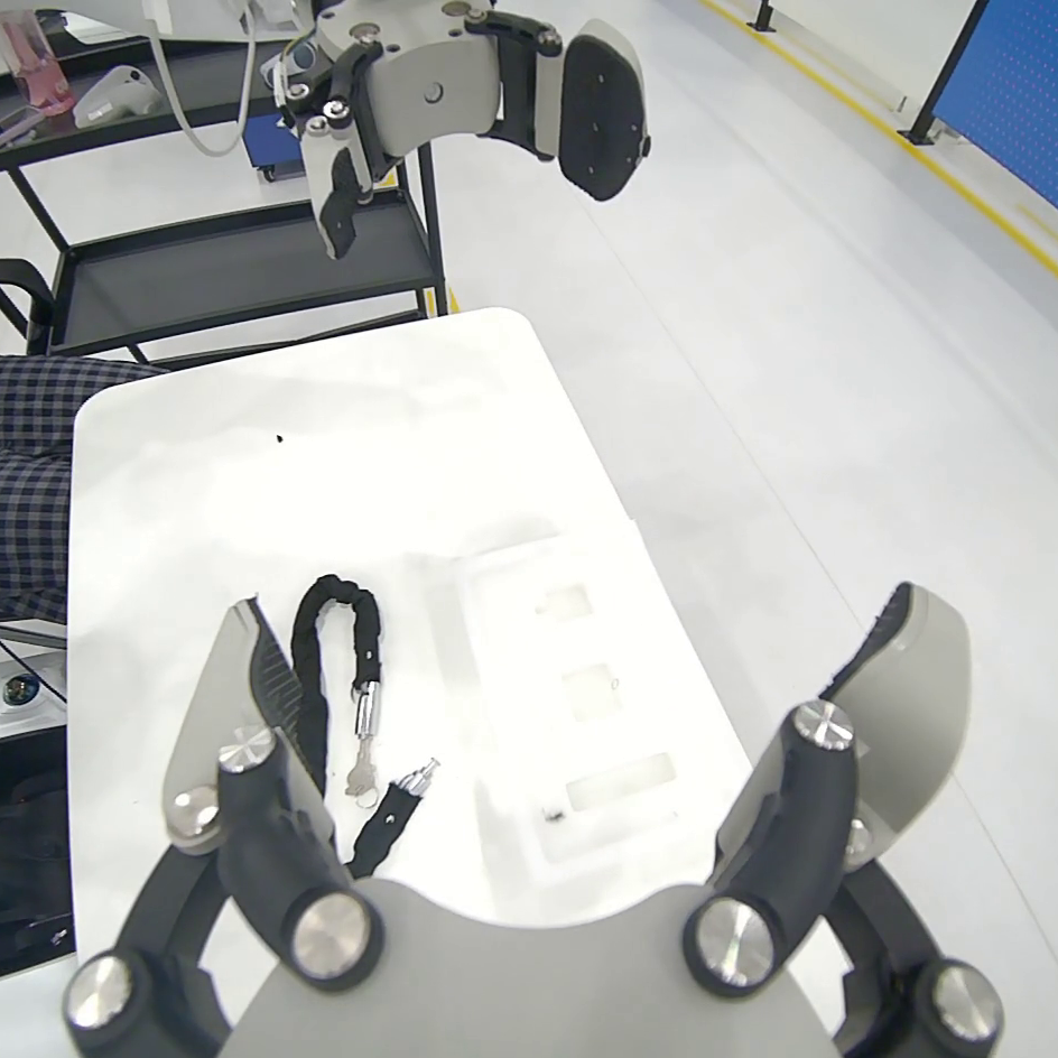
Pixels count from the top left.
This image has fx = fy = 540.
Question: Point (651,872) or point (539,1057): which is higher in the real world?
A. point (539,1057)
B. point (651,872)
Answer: A

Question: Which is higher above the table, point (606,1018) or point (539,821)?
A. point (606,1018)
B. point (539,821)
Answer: A

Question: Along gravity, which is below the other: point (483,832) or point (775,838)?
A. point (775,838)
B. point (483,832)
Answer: B

